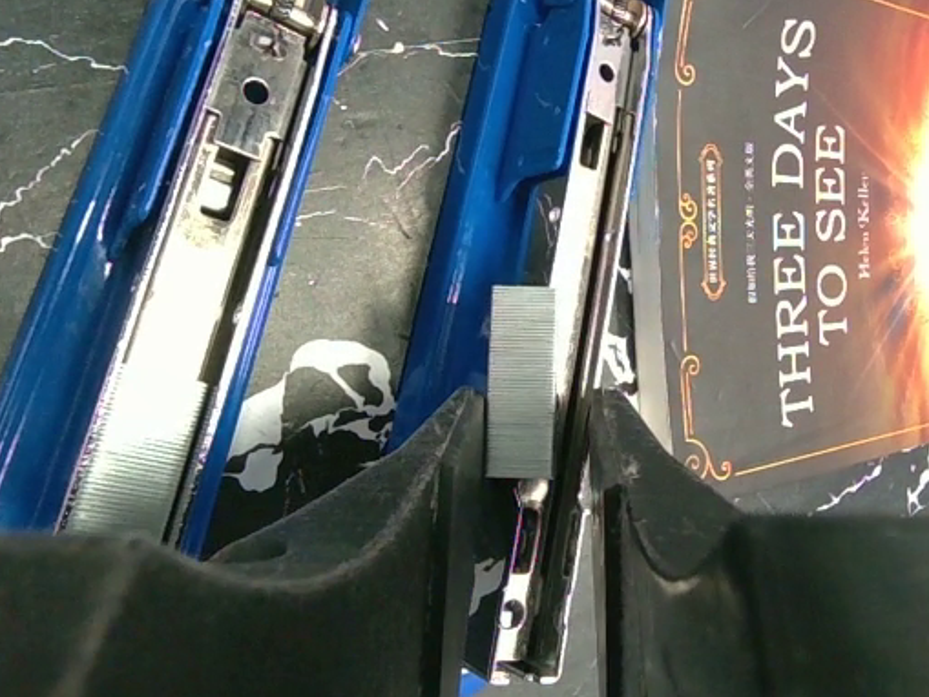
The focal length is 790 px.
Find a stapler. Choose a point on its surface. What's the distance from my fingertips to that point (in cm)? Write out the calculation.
Where the fingertips would meet: at (534, 404), depth ≈ 14.9 cm
Stapler: at (115, 404), depth ≈ 10.7 cm
Ahead = object depth - fingertip depth = 10.7 - 14.9 = -4.2 cm
Right of the fingertips ≈ -5.5 cm
Down from the fingertips ≈ -0.5 cm
Distance = sqrt(ahead^2 + right^2 + down^2) = sqrt((-4.2)^2 + (-5.5)^2 + (-0.5)^2) = 6.9 cm
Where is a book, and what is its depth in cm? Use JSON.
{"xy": [840, 225], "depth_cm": 23.4}
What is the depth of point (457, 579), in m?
0.114
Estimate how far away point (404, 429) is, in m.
0.156
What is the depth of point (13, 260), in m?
0.124
